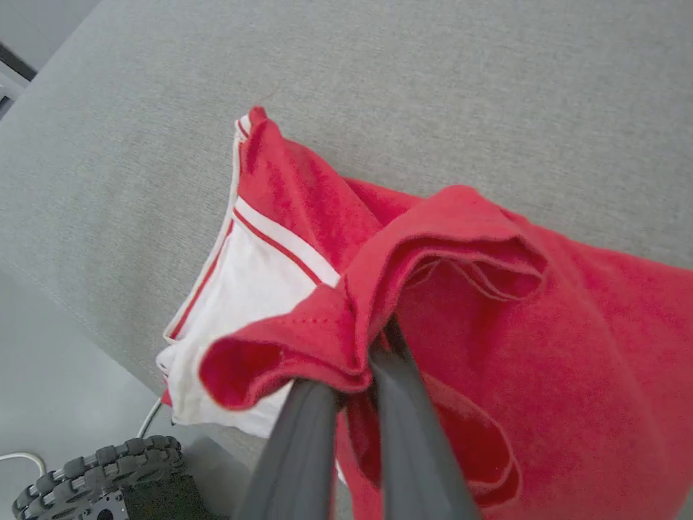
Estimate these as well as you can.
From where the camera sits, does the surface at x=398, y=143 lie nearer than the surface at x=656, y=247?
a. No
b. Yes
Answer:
a
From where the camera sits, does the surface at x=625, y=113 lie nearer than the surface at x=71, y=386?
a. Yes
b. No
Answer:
a
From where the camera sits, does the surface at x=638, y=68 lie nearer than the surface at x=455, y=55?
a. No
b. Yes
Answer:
b
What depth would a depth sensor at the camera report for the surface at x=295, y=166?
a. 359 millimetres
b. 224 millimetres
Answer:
b
